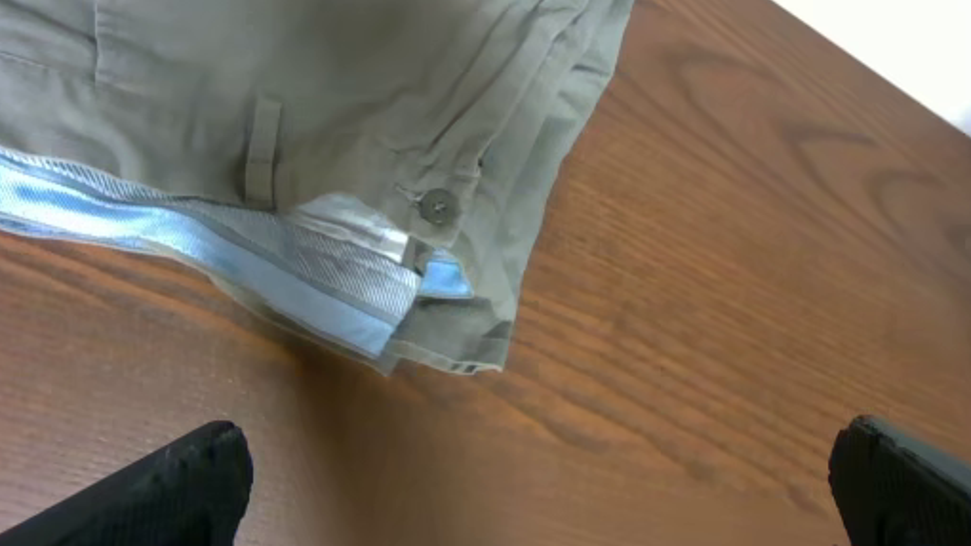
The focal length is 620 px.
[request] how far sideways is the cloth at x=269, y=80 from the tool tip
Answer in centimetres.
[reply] About 11.8 centimetres left.
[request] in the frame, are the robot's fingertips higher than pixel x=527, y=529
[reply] Yes.
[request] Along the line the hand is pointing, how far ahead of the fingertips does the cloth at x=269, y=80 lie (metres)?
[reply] Around 0.195 metres to go.
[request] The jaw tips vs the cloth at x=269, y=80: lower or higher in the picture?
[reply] The jaw tips are lower in the picture.
